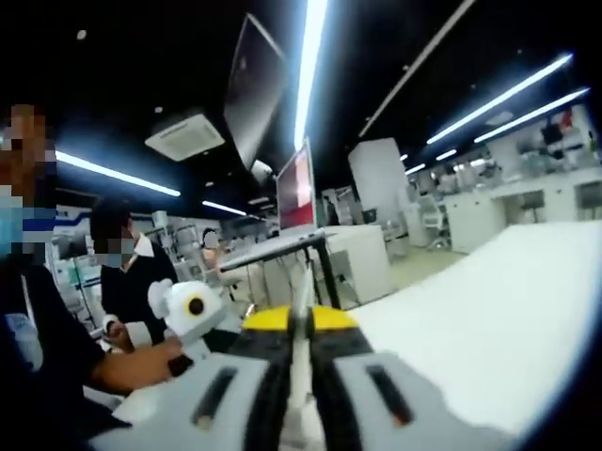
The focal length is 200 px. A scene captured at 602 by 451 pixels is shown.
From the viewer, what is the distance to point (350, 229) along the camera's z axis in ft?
7.566

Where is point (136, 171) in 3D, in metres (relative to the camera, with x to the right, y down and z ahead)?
(-3.123, -0.972, 2.714)

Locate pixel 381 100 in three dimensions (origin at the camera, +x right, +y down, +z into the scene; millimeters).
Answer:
(1460, -2204, 2838)

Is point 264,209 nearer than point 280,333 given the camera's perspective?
No

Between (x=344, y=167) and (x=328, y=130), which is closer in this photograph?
(x=328, y=130)

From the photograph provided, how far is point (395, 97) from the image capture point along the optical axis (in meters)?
2.747

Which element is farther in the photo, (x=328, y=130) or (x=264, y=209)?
(x=264, y=209)

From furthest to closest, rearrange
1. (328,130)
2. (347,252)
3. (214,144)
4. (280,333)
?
(328,130), (214,144), (347,252), (280,333)

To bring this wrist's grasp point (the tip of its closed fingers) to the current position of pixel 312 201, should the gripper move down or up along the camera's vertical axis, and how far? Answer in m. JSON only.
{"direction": "up", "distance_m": 0.106}

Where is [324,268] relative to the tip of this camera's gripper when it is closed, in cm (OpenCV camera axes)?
(7.3, 10.8, 55.5)

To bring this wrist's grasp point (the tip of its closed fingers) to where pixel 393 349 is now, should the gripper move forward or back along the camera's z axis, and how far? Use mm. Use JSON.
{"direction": "forward", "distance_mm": 94}

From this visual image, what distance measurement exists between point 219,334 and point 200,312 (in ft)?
0.132

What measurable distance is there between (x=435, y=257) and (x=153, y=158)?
4.827 m

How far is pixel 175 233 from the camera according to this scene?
483.4cm

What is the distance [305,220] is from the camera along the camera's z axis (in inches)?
20.83

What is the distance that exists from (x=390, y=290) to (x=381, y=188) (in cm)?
309.6

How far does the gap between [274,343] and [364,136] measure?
5150 mm

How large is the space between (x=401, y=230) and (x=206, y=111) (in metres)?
3.937

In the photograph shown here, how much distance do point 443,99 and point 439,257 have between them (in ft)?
10.362

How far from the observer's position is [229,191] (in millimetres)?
5542

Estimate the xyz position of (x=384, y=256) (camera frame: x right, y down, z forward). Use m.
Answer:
(0.847, 0.342, 1.847)

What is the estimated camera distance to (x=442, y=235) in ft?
8.530

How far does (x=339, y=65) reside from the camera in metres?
1.920

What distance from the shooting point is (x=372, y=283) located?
184.2 centimetres

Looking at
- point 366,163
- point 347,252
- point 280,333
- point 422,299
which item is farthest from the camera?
point 366,163

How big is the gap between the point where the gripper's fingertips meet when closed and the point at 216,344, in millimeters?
168

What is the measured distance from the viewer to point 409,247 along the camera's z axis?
3.352 meters
